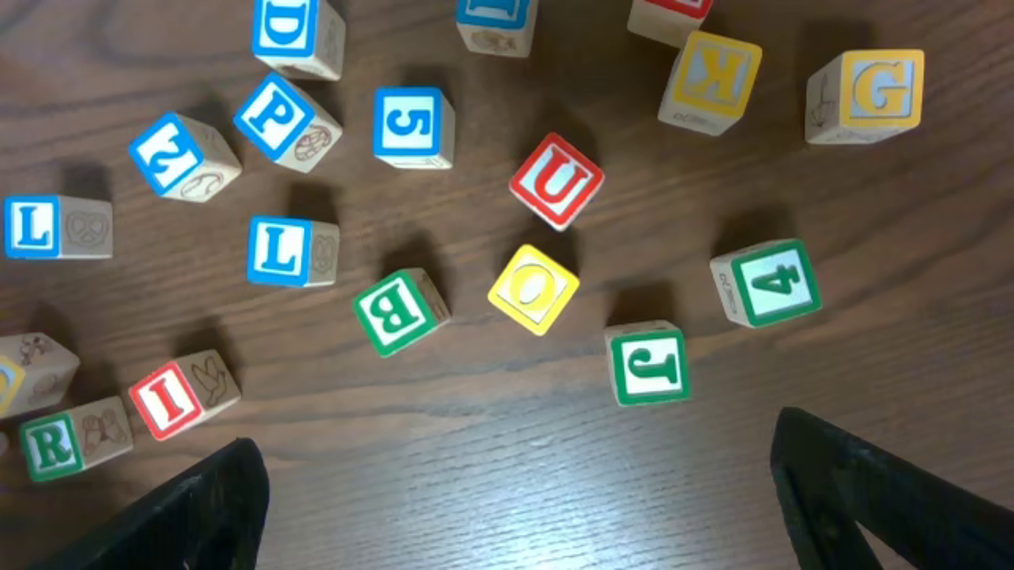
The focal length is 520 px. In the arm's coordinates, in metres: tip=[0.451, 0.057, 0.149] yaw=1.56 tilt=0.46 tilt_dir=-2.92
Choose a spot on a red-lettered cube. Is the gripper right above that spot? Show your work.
Red-lettered cube: pixel (558, 181)
Going straight down, the gripper lands at: (540, 360)
Offset right in the picture ≈ 0.008 m
Offset up in the picture ≈ 0.080 m
Picture right, in the arm's axes = (cos(yaw), sin(yaw)) = (cos(1.56), sin(1.56)) = (0.011, 1.000)
Picture up, in the arm's axes = (-sin(yaw), cos(yaw)) = (-1.000, 0.011)
Move = offset right · picture right + offset up · picture up = 0.008 · (0.011, 1.000) + 0.080 · (-1.000, 0.011) = (-0.080, 0.009) m
Target = tip + move = (0.451, 0.057) + (-0.080, 0.009) = (0.371, 0.066) m
Length of the move = √((-0.080)² + 0.009²) = 0.081 m
Lined up (within 0.02 m)? 0.081 ≥ 0.02, so no
